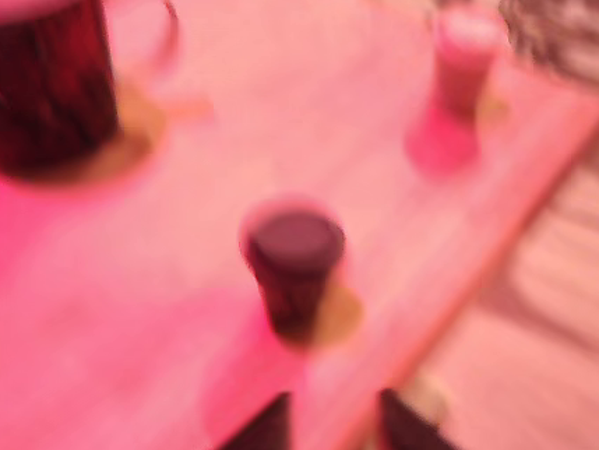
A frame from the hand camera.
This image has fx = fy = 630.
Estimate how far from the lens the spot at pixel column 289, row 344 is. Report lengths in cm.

That's 23.2 centimetres.

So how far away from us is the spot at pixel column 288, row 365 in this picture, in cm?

The spot at pixel column 288, row 365 sits about 22.5 centimetres away.

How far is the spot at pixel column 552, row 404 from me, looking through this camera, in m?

Looks like 1.032 metres.

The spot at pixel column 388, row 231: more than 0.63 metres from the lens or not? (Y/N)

N.

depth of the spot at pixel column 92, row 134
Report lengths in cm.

28.8 centimetres from the camera.

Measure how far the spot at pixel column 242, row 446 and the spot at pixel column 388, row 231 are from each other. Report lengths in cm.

I'd say 18.3 centimetres.

